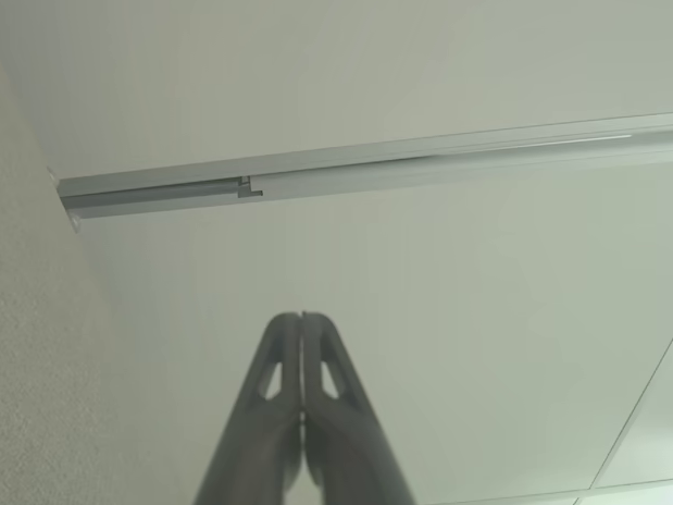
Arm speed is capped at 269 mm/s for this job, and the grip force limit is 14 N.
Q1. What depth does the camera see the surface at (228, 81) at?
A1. 62.8 cm

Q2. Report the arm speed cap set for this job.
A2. The arm speed cap is 269 mm/s.

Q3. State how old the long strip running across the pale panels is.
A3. I can't tell its age from a photo.

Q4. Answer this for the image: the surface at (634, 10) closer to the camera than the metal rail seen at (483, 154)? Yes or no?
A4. Yes

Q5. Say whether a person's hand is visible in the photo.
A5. No, there is no hand in view.

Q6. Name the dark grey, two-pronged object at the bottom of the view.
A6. gripper fingers

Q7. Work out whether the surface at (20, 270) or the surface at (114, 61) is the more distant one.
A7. The surface at (114, 61)

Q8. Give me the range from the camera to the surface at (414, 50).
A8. 63.6 cm

